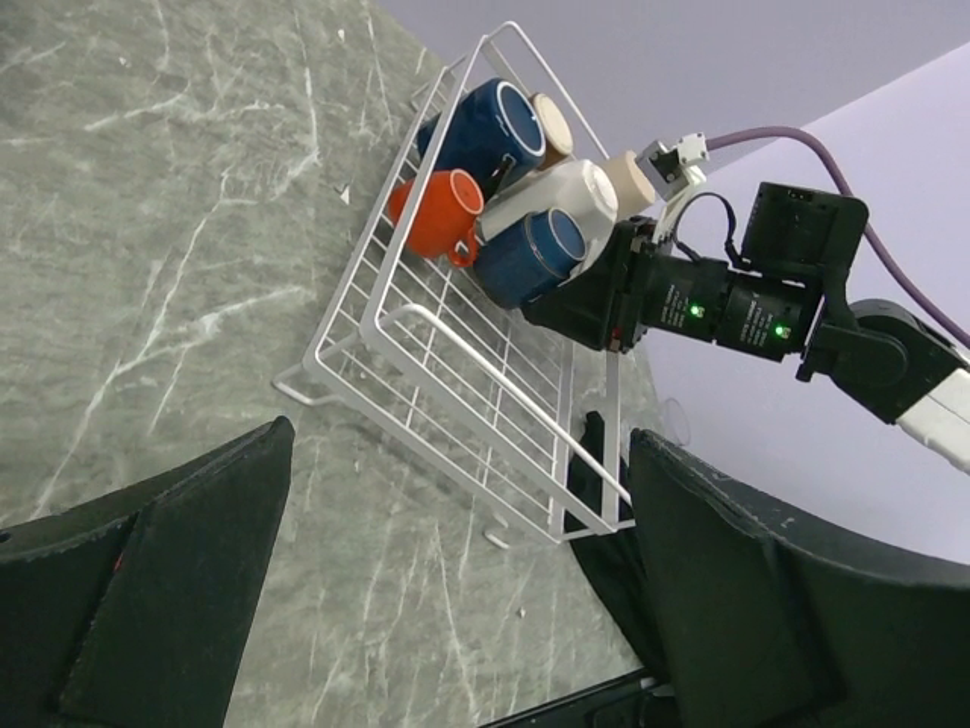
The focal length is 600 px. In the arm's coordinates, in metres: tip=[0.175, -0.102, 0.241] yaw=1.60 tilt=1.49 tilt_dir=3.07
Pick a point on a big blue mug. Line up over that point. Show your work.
Big blue mug: pixel (485, 129)
Where the gripper would land: (83, 569)
Gap right in the picture: about 0.136 m
Gap up in the picture: about 0.364 m
Picture right, in the arm's axes = (cos(yaw), sin(yaw)) = (cos(1.60), sin(1.60)) = (-0.029, 1.000)
Picture up, in the arm's axes = (-sin(yaw), cos(yaw)) = (-1.000, -0.029)
Move = gap right * picture right + gap up * picture up = 0.136 * (-0.029, 1.000) + 0.364 * (-1.000, -0.029) = (-0.368, 0.125) m
Target = tip + move = (0.175, -0.102) + (-0.368, 0.125) = (-0.193, 0.023) m
Distance to move = sqrt((-0.368)^2 + 0.125^2) = 0.389 m
Lined up before moving (within 0.02 m)? 0.389 >= 0.02, so no
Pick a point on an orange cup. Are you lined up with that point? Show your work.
Orange cup: pixel (441, 211)
Where the gripper would land: (83, 569)
Gap right in the picture: about 0.123 m
Gap up in the picture: about 0.278 m
Picture right, in the arm's axes = (cos(yaw), sin(yaw)) = (cos(1.60), sin(1.60)) = (-0.029, 1.000)
Picture up, in the arm's axes = (-sin(yaw), cos(yaw)) = (-1.000, -0.029)
Move = gap right * picture right + gap up * picture up = 0.123 * (-0.029, 1.000) + 0.278 * (-1.000, -0.029) = (-0.282, 0.115) m
Target = tip + move = (0.175, -0.102) + (-0.282, 0.115) = (-0.107, 0.013) m
Distance to move = sqrt((-0.282)^2 + 0.115^2) = 0.305 m
Lined up (within 0.02 m)? 0.305 >= 0.02, so no
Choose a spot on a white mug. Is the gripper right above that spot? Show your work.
White mug: pixel (553, 190)
Where the gripper would land: (83, 569)
Gap right in the picture: about 0.214 m
Gap up in the picture: about 0.351 m
Picture right, in the arm's axes = (cos(yaw), sin(yaw)) = (cos(1.60), sin(1.60)) = (-0.029, 1.000)
Picture up, in the arm's axes = (-sin(yaw), cos(yaw)) = (-1.000, -0.029)
Move = gap right * picture right + gap up * picture up = 0.214 * (-0.029, 1.000) + 0.351 * (-1.000, -0.029) = (-0.357, 0.204) m
Target = tip + move = (0.175, -0.102) + (-0.357, 0.204) = (-0.182, 0.102) m
Distance to move = sqrt((-0.357)^2 + 0.204^2) = 0.411 m
Lined up (within 0.02 m)? 0.411 >= 0.02, so no
